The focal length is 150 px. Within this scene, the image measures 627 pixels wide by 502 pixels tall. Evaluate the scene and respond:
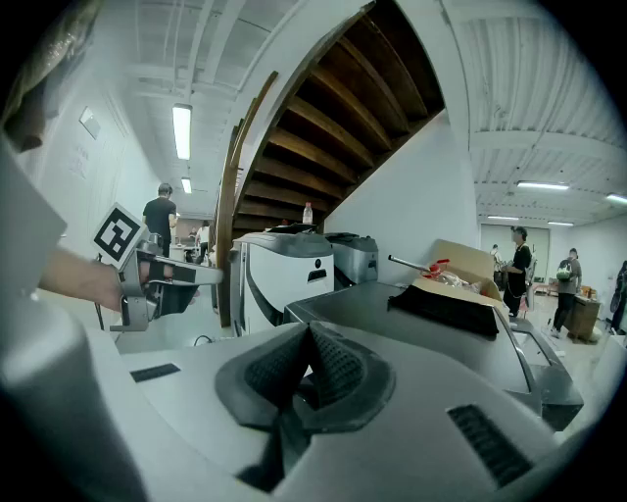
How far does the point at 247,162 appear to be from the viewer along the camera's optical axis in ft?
3.695

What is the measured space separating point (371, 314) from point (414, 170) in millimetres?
1558

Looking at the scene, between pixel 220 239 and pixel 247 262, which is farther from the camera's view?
pixel 220 239

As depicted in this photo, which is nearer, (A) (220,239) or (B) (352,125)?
(B) (352,125)

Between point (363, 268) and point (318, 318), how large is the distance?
0.958m

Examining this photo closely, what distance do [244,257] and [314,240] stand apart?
16.54 inches

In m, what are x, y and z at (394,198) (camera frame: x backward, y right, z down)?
(-1.421, 0.865, -0.534)

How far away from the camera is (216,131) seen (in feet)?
5.435

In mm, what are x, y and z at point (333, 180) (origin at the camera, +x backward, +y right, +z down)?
(-1659, 243, -804)

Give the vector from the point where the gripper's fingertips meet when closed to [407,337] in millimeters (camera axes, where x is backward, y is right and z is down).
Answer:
(-157, 213, 142)

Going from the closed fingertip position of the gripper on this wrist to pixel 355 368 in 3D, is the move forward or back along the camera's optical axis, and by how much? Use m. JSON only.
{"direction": "back", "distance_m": 0.044}

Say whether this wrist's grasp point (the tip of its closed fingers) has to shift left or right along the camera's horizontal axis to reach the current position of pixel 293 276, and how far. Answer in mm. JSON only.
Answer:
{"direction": "left", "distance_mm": 89}

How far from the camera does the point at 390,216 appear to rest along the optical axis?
4.835 ft

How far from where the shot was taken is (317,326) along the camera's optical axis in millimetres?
99

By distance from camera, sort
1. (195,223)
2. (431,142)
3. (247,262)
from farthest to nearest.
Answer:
1. (195,223)
2. (431,142)
3. (247,262)

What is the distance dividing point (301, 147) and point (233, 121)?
4.547 ft

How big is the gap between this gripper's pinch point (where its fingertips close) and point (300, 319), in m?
0.273

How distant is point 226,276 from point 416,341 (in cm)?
162.6

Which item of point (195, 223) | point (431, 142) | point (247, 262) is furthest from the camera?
point (195, 223)

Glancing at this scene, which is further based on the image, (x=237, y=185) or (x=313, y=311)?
(x=237, y=185)

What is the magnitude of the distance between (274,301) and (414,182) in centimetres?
162.2

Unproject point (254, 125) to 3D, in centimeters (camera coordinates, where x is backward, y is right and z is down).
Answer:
(-153.5, -77.3, -162.3)

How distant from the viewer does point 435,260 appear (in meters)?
1.087

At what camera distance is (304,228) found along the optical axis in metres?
0.831

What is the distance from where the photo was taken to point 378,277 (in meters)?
1.613

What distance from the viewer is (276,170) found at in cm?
122.8

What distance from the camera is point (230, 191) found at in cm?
139.9
